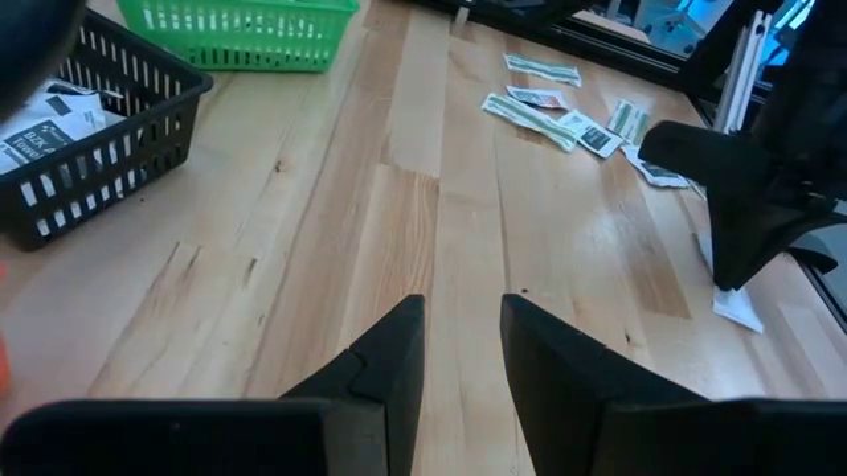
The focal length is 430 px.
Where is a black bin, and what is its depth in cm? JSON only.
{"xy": [57, 191], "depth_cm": 17.2}
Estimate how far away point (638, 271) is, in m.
0.30
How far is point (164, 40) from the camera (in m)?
0.27
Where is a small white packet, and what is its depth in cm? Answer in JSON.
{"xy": [545, 98], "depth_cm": 42.7}
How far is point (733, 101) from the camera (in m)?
0.48
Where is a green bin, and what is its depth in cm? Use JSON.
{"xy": [248, 35], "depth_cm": 29.2}
